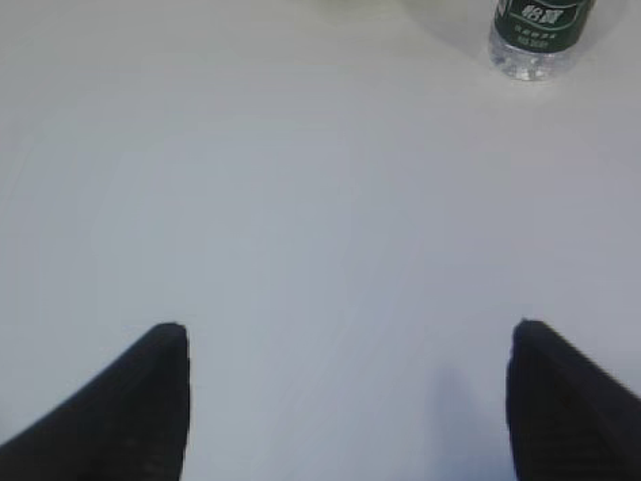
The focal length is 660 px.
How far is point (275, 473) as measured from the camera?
321 millimetres

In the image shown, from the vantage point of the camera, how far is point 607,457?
82mm

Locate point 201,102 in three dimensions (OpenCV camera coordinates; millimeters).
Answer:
(-80, -93, 447)

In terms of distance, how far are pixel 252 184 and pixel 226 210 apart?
0.02 meters

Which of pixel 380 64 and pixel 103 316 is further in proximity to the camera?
pixel 380 64

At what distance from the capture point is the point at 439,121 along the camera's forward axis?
1.430ft

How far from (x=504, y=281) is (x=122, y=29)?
32.6 centimetres

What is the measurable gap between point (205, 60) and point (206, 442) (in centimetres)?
26.5

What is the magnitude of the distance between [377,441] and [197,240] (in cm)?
15.0

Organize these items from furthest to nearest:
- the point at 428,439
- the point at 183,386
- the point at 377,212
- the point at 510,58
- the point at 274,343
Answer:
the point at 510,58, the point at 377,212, the point at 274,343, the point at 428,439, the point at 183,386

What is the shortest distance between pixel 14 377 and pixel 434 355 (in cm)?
21.3

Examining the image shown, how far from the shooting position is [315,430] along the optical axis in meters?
0.33

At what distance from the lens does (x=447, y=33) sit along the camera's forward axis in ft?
1.58

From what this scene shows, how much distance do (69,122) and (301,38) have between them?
17.1 cm

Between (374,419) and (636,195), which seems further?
(636,195)

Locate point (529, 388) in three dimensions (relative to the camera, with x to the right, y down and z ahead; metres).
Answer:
(0.033, 0.024, 0.108)

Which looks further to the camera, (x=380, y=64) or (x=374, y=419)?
(x=380, y=64)

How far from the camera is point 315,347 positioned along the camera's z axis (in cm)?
35.3

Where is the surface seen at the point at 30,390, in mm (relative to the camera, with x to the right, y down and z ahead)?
(-143, 74, 343)

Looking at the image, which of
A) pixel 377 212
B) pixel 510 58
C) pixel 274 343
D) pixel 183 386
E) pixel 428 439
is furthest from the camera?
pixel 510 58

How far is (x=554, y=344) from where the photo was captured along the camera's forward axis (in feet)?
0.35

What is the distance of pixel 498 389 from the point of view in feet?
1.12

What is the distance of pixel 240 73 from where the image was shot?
0.46m
